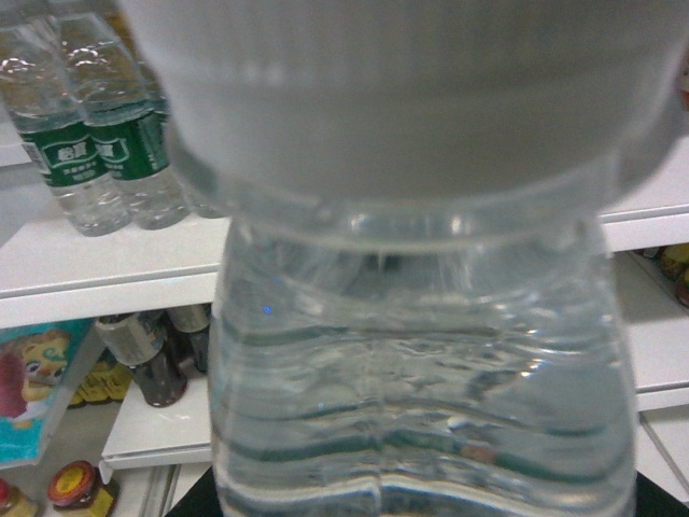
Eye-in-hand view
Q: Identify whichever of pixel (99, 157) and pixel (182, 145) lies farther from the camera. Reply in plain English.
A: Probably pixel (99, 157).
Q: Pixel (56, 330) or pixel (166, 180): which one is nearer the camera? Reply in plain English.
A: I'd say pixel (166, 180).
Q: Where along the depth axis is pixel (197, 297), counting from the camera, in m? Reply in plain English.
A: About 0.403 m.
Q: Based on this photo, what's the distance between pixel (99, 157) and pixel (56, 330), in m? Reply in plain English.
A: About 0.352 m apart.
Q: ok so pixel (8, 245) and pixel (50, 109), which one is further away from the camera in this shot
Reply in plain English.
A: It's pixel (8, 245).
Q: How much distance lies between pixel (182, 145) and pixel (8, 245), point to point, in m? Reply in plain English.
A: About 0.267 m.
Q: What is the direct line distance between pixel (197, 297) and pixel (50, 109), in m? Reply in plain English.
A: It's about 0.215 m.
